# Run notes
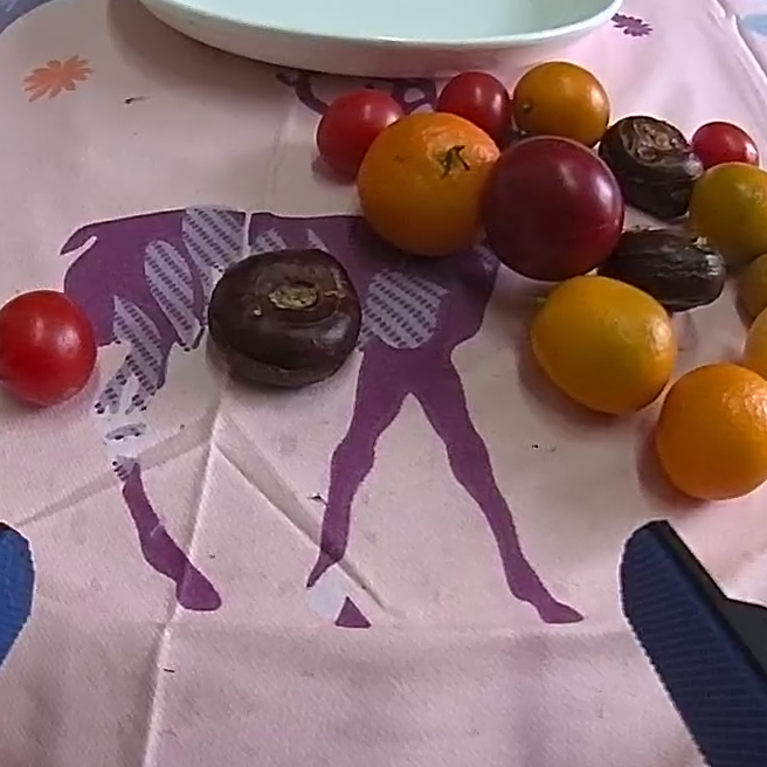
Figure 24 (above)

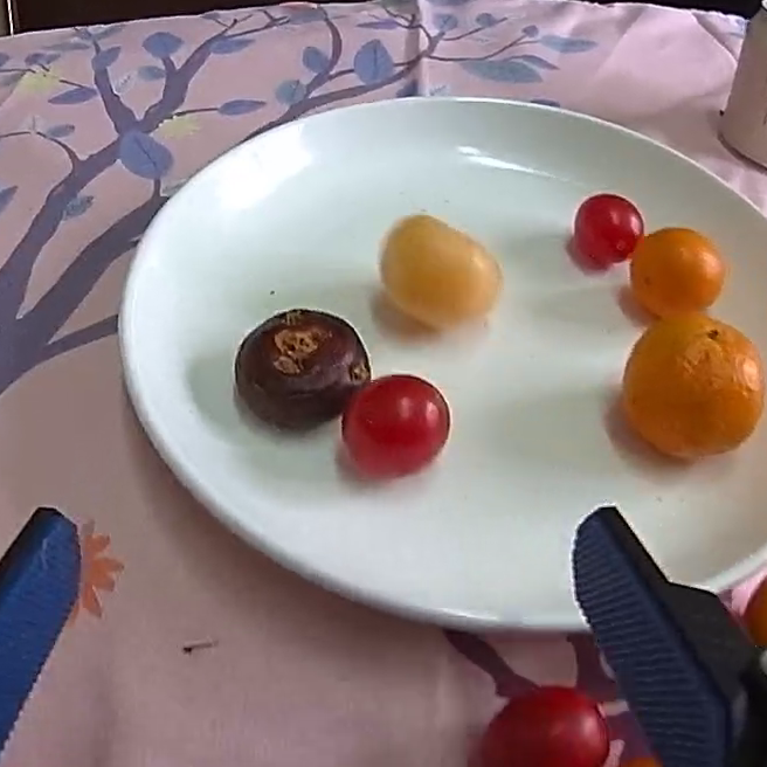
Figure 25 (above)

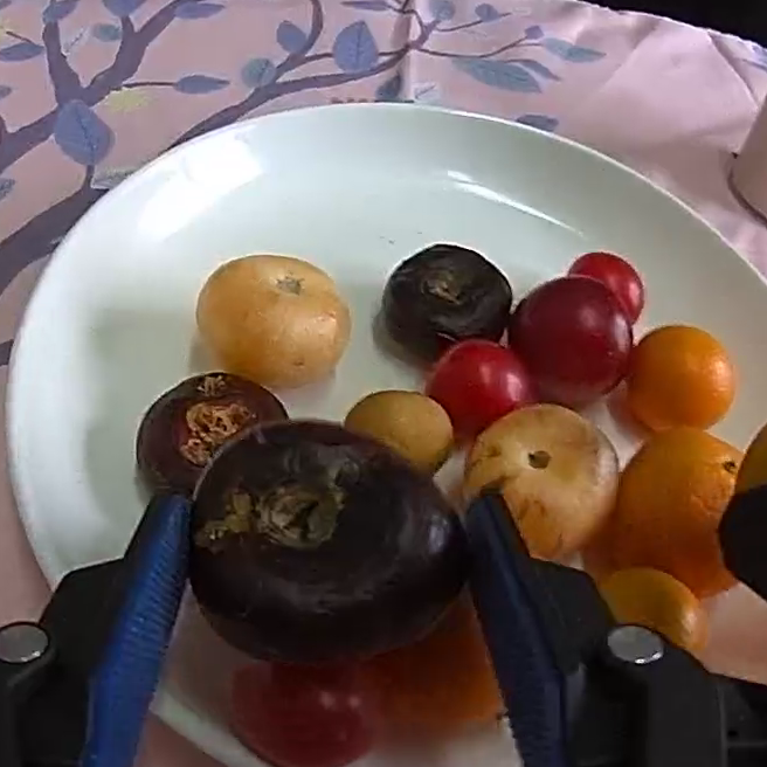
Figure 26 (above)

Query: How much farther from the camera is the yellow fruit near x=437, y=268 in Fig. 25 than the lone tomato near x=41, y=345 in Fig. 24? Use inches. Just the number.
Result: 2.4
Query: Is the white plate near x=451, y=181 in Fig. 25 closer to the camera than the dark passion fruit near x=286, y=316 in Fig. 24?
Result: no
